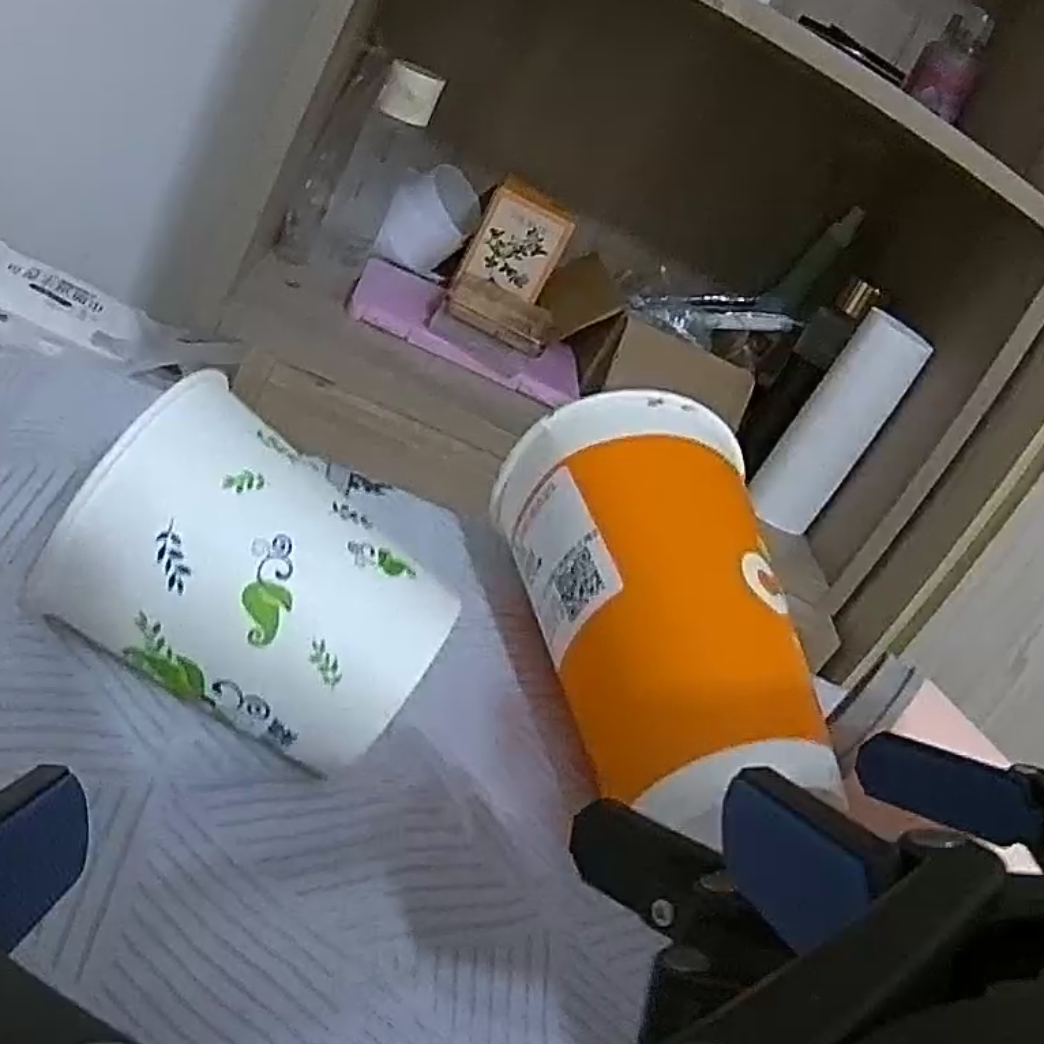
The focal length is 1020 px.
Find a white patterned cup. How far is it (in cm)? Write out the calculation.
Pixel: (206, 555)
Opposite edges: (95, 469), (416, 683)
Apparent span = sqrt((416 - 95)^2 + (683 - 469)^2) = 386 px
Actual span ≈ 7.9 cm
Depth = focal length * actual span / apparent span = 1020 * 7.9 / 386 = 20.9 cm
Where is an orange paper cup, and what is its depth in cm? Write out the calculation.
Pixel: (623, 513)
Opposite edges: (553, 662), (774, 572)
Apparent span = sqrt((774 - 553)^2 + (662 - 572)^2) = 239 px
Actual span ≈ 6.6 cm
Depth = focal length * actual span / apparent span = 1020 * 6.6 / 239 = 28.2 cm
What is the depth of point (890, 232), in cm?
74.6
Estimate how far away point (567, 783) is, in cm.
27.4
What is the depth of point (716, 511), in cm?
27.5
